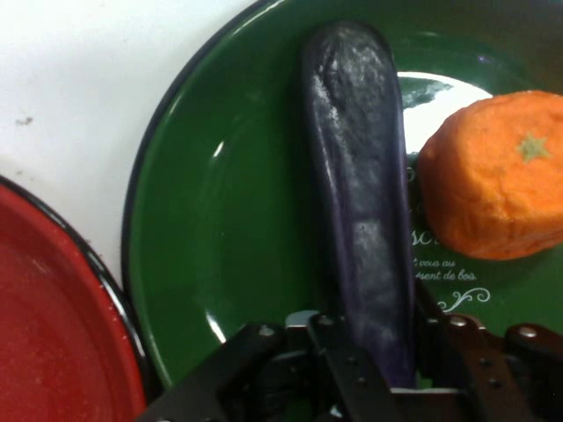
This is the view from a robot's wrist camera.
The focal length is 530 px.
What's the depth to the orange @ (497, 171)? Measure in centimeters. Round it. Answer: 18 centimeters.
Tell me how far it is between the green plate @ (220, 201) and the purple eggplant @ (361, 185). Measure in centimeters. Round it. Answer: The distance is about 8 centimeters.
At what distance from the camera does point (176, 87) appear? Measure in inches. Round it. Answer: I'd say 9 inches.
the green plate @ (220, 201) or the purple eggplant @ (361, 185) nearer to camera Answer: The purple eggplant is closest.
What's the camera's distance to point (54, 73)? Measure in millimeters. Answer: Its depth is about 247 millimeters.
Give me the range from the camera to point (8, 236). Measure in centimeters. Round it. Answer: Point (8, 236) sits about 22 centimeters away.
